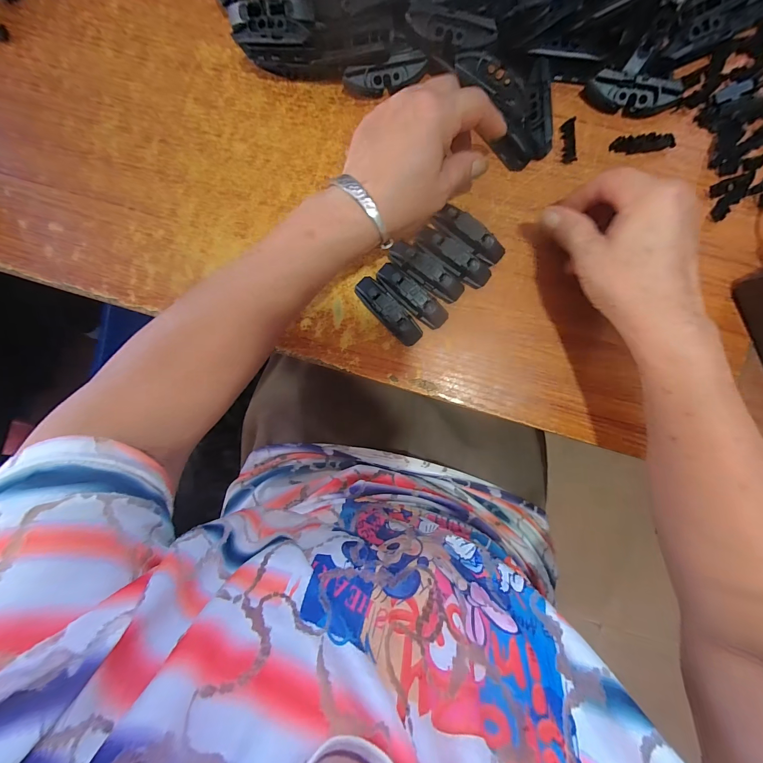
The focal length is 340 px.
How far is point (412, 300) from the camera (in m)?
0.286
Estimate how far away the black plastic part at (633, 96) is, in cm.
27.7
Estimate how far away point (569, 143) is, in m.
0.289
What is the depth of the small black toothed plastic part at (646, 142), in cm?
28.7
